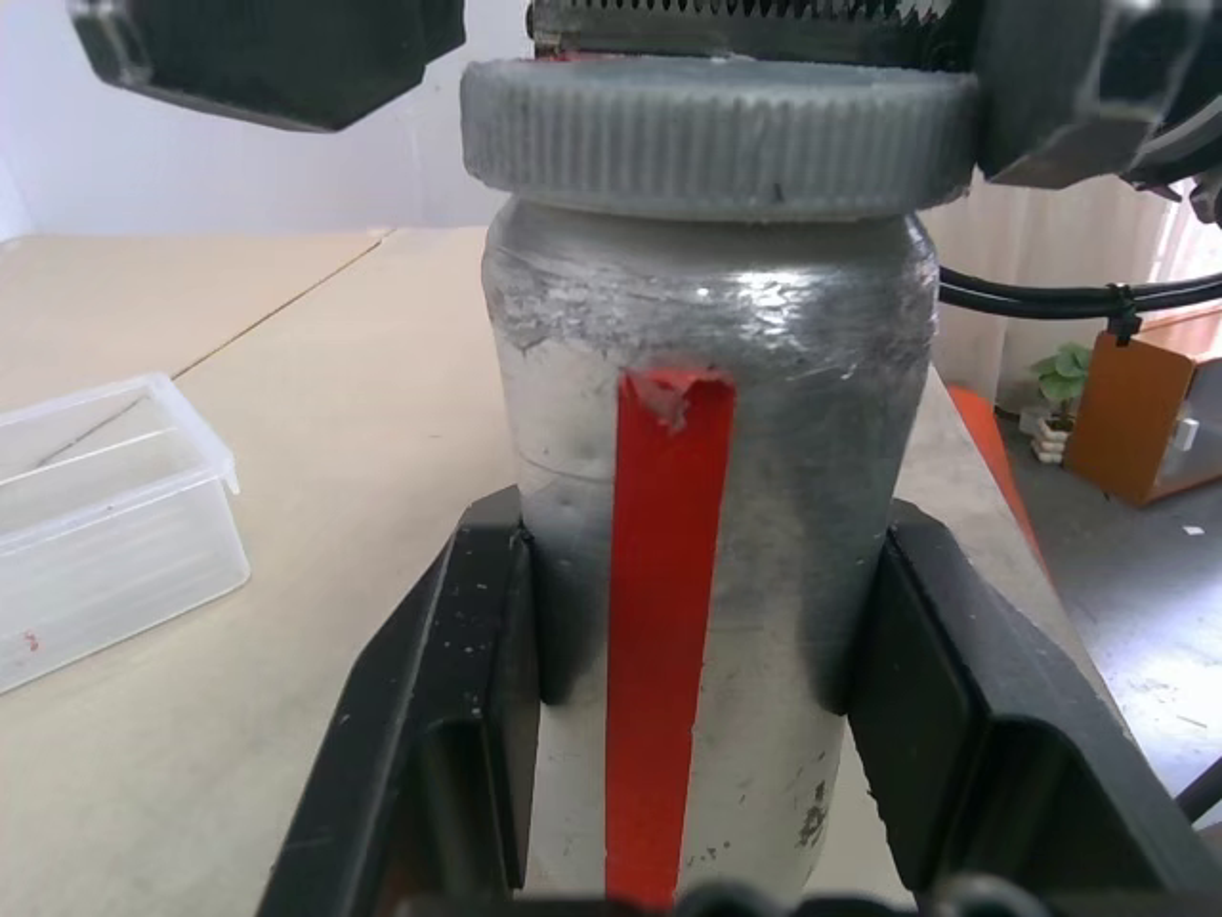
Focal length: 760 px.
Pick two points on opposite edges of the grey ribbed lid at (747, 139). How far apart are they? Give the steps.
Physical size ≈ 4.3 cm
Edges: (465, 133), (975, 145)
Apparent size = √((975 − 465)² + (145 − 133)²) = 510 px
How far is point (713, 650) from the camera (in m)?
0.073
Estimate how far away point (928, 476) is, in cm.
25.7
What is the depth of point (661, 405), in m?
0.061
